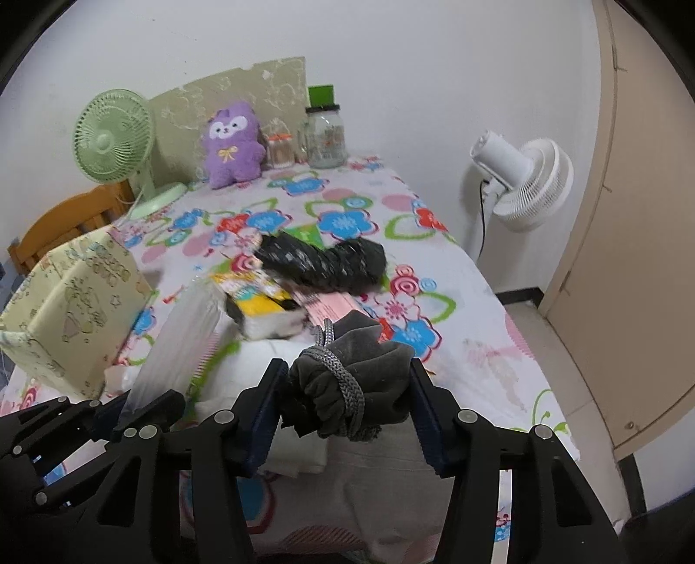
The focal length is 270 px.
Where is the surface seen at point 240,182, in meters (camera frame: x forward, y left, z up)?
(0.513, 0.228, 0.249)

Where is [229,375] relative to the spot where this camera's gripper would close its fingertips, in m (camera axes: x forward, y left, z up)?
(0.048, 0.086, -0.021)

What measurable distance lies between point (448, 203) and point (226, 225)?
26.04 inches

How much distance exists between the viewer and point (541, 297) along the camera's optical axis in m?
1.089

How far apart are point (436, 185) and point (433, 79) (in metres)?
0.324

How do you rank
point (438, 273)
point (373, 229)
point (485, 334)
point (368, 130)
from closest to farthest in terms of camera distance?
point (485, 334) < point (438, 273) < point (373, 229) < point (368, 130)

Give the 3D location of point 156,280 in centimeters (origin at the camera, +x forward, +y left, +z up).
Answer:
(27.1, 23.5, 2.0)

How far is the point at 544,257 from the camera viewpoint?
0.944 metres

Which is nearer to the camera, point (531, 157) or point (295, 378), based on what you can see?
point (295, 378)

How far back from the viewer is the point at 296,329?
194 millimetres

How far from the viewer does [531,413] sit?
13.7 cm

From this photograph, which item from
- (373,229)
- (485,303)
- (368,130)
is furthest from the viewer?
(368,130)

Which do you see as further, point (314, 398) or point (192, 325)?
point (192, 325)

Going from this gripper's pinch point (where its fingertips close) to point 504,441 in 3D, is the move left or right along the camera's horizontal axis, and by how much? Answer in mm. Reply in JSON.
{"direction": "right", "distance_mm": 49}

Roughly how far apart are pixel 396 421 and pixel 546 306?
4.484ft

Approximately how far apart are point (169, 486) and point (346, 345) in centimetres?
8.6

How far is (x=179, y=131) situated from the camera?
50.0 centimetres

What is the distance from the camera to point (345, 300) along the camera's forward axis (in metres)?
0.210

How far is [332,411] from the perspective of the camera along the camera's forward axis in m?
0.090

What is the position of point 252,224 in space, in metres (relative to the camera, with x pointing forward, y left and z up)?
(0.348, 0.130, 0.101)

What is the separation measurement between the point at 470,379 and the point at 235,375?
16.3cm

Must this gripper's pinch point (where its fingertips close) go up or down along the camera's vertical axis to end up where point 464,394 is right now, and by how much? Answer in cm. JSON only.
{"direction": "down", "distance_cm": 2.8}

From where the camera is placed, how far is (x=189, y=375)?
0.475ft

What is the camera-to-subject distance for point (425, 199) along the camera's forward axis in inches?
29.13

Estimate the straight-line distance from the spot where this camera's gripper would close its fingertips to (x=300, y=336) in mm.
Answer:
73

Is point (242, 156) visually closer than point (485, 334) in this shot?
No

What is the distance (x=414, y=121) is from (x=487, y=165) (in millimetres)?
223
